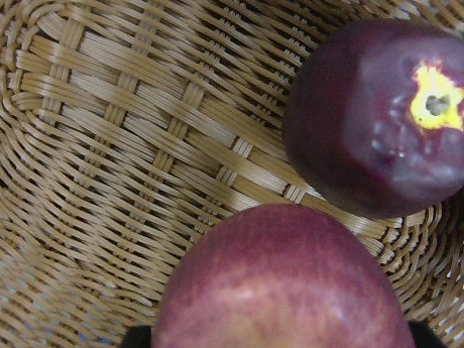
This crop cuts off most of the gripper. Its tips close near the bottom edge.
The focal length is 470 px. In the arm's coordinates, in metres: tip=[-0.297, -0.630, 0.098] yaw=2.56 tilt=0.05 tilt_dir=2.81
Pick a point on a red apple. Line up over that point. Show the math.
Red apple: pixel (281, 319)
Spot straight below the gripper: (256, 268)
Offset right in the image ≈ -0.003 m
Offset up in the image ≈ 0.024 m (as if seen from straight overhead; perspective puts the point's pixel below the landing spot)
Image right, in the arm's axes = (cos(yaw), sin(yaw)) = (cos(2.56), sin(2.56)) = (-0.836, 0.549)
Image up, in the arm's axes = (-sin(yaw), cos(yaw)) = (-0.549, -0.836)
Move = offset right × image right + offset up × image up = -0.003 × (-0.836, 0.549) + 0.024 × (-0.549, -0.836) = (-0.011, -0.022) m
Goal = tip + move = (-0.297, -0.630) + (-0.011, -0.022) = (-0.308, -0.652) m
Length of the move = √((-0.011)² + (-0.022)²) = 0.025 m
Lined up before the move (within 0.02 m)? 0.025 ≥ 0.02, so no
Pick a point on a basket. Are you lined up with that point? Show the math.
Basket: pixel (104, 72)
Spot straight below the gripper: (256, 268)
Offset right in the image ≈ -0.071 m
Offset up in the image ≈ 0.098 m
Image right, in the arm's axes = (cos(yaw), sin(yaw)) = (cos(2.56), sin(2.56)) = (-0.836, 0.549)
Image up, in the arm's axes = (-sin(yaw), cos(yaw)) = (-0.549, -0.836)
Move = offset right × image right + offset up × image up = -0.071 × (-0.836, 0.549) + 0.098 × (-0.549, -0.836) = (0.006, -0.121) m
Goal = tip + move = (-0.297, -0.630) + (0.006, -0.121) = (-0.291, -0.751) m
Length of the move = √(0.006² + (-0.121)²) = 0.121 m
Lined up (within 0.02 m)? 0.121 ≥ 0.02, so no
